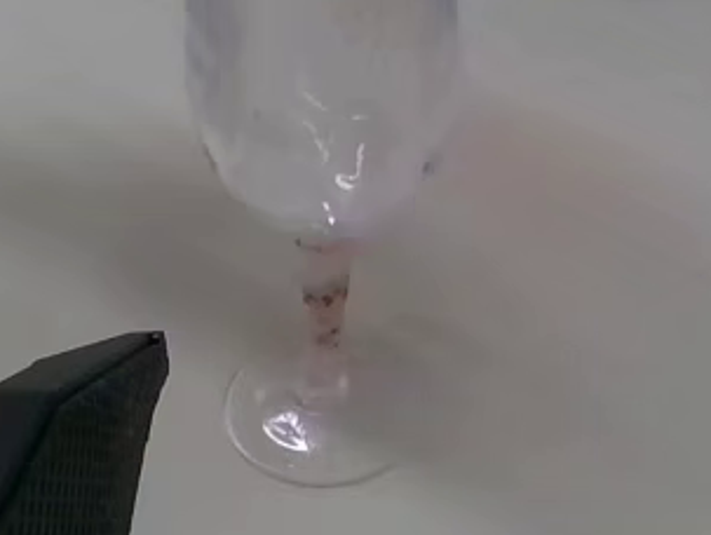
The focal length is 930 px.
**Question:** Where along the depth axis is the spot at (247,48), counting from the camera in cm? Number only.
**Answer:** 21.6

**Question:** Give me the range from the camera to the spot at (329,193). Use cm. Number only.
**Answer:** 23.5

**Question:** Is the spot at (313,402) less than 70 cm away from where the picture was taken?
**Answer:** yes

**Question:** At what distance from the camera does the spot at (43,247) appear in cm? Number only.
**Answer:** 37.0

